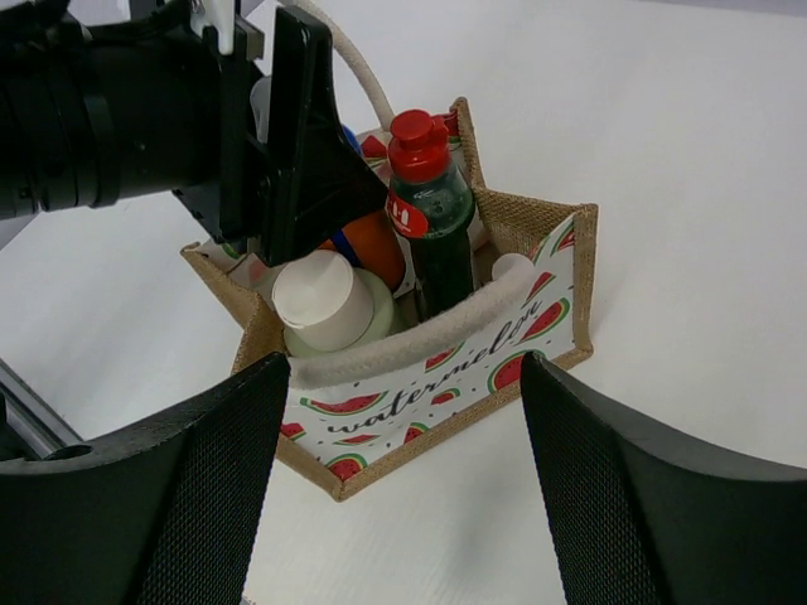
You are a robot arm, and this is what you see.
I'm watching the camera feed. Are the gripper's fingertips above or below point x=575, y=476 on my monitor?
above

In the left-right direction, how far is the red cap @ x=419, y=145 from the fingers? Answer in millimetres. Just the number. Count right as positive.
+6

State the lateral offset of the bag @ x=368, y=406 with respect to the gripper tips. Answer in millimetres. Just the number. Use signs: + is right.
-20

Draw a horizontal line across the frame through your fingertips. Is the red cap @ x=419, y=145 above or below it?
above

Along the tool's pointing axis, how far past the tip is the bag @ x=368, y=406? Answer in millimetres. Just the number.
43

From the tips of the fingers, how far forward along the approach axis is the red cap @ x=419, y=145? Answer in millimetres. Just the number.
127

